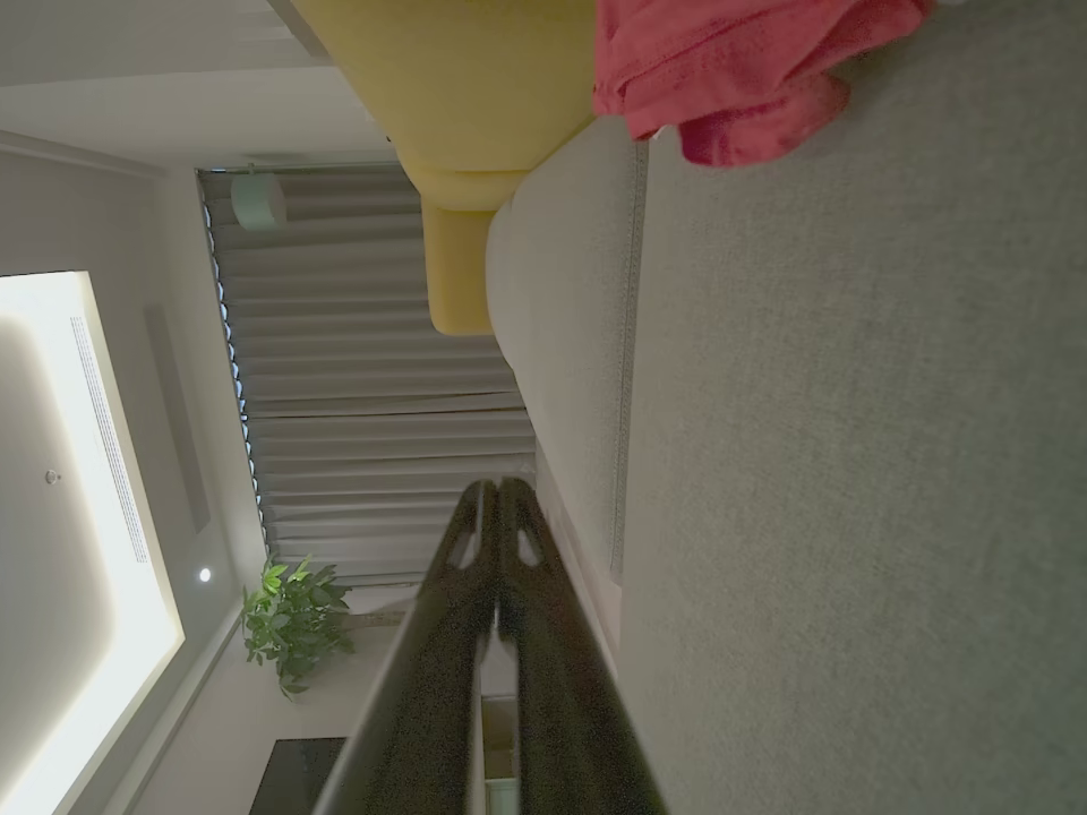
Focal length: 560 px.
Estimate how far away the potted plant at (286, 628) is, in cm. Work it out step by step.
Actual span ~ 59.1 cm
Edge pixels: (244, 634), (344, 622)
Span in the image = sqrt((344 - 244)**2 + (634 - 622)**2) = 101 px
Depth = focal length * actual span / span in the image = 560 * 59.1 / 101 = 327.7 cm
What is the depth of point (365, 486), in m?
4.009
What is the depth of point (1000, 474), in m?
0.117
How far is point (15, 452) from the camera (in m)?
2.183
